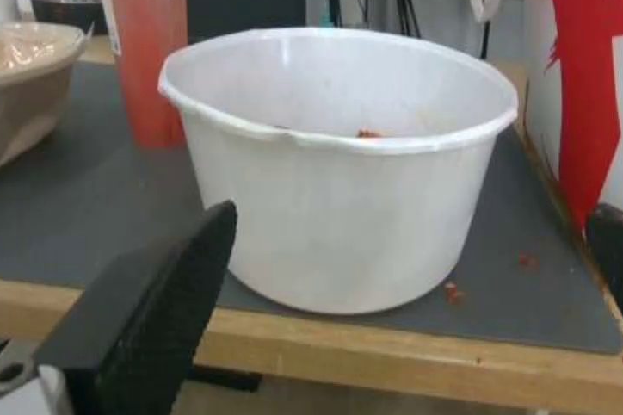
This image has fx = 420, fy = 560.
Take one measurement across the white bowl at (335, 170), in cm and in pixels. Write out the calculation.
Physical size ≈ 16.5 cm
Edge pixels: (195, 170), (484, 170)
Size in the image = 484 - 195 = 289 px
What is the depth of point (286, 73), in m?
0.380
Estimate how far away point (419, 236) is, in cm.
22.5
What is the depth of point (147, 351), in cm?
7.5
